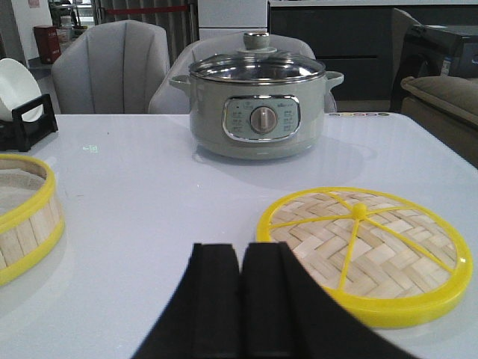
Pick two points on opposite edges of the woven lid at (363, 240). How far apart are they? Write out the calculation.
True size ~ 21.3 cm
Endpoints: (301, 191), (451, 308)
Size in the image = sqrt((451 - 301)**2 + (308 - 191)**2) = 190 px
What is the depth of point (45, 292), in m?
0.36
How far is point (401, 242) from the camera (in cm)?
36.7
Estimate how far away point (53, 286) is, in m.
0.37
